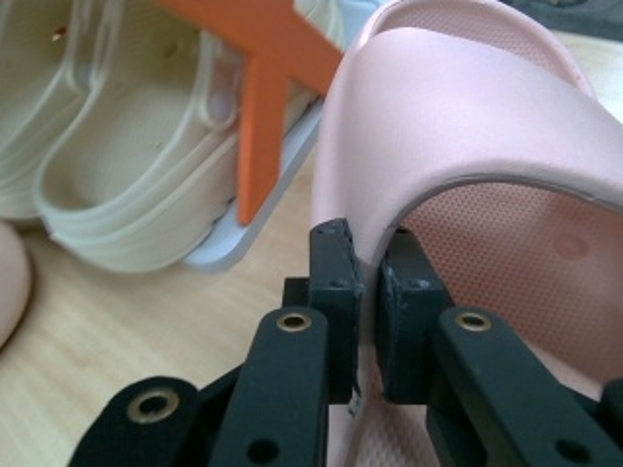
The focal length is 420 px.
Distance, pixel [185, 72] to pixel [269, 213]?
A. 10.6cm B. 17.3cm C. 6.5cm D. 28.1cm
A
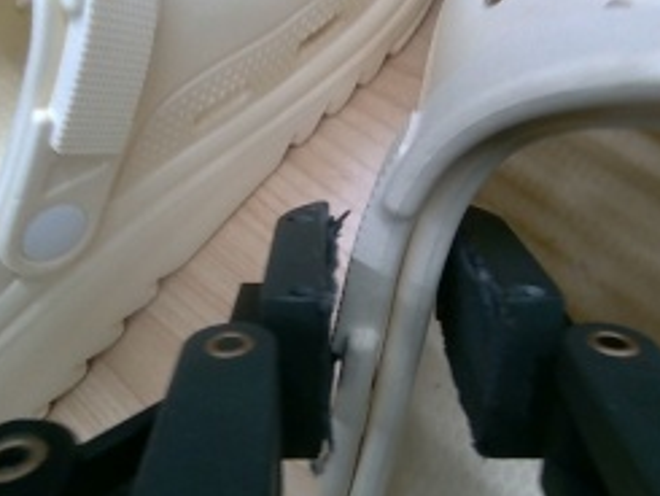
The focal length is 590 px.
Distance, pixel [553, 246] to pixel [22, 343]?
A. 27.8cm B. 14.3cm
B
